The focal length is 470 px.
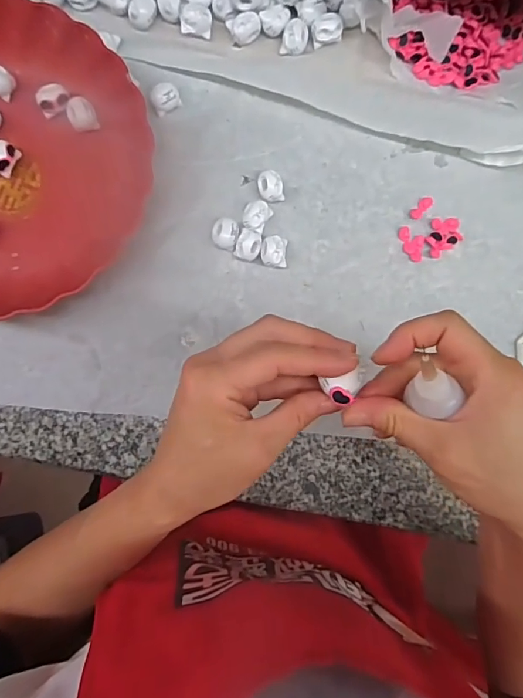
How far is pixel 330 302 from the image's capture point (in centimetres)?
40.6

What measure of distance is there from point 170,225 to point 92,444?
195 millimetres

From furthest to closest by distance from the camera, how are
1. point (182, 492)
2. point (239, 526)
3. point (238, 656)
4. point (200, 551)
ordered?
point (239, 526), point (200, 551), point (182, 492), point (238, 656)

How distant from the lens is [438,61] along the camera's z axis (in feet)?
1.285

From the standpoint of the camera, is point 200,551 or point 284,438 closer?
point 284,438

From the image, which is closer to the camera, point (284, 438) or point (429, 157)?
point (284, 438)

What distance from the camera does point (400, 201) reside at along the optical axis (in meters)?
0.415

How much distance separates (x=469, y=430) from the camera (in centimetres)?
22.1

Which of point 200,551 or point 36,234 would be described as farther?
point 36,234

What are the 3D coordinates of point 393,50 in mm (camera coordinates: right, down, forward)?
(111, -251, 394)

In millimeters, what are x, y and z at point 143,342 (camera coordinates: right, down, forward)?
(-100, -5, 395)

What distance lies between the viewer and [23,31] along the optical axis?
0.379 metres

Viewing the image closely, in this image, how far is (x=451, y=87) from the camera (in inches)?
15.71

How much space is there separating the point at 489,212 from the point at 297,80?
0.669 feet

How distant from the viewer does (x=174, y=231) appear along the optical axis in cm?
39.6

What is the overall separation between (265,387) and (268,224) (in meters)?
0.186

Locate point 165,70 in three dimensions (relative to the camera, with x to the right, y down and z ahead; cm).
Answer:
(-8.4, -24.3, 40.7)

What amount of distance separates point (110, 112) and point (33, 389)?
23.7 cm

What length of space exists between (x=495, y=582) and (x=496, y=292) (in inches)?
9.56

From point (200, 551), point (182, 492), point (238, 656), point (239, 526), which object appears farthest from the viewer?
point (239, 526)

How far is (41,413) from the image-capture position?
389mm

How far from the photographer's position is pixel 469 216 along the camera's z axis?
0.417 m

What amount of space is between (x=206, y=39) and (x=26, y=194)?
20.2 cm
